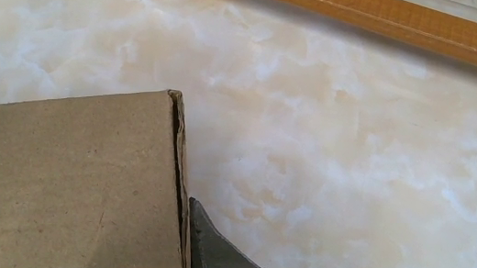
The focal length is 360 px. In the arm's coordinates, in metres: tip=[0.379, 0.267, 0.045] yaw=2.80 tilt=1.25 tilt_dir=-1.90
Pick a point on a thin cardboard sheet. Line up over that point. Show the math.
Thin cardboard sheet: at (66, 186)
Spot straight below the gripper: (182, 208)
Offset right in the picture ~ -0.023 m
Offset up in the picture ~ -0.011 m (measured in the arm's xy plane; from this camera angle, the point appears above the landing spot)
Picture right, in the arm's axes = (cos(yaw), sin(yaw)) = (cos(2.80), sin(2.80)) = (-0.942, 0.335)
Picture up, in the arm's axes = (-sin(yaw), cos(yaw)) = (-0.335, -0.942)
Move = offset right * picture right + offset up * picture up = -0.023 * (-0.942, 0.335) + (-0.011) * (-0.335, -0.942) = (0.025, 0.003) m
New position = tip + move = (0.379, 0.267) + (0.025, 0.003) = (0.404, 0.270) m
Distance to move = sqrt(0.025**2 + 0.003**2) = 0.025 m
Lined up before moving (within 0.02 m)? 0.025 >= 0.02, so no
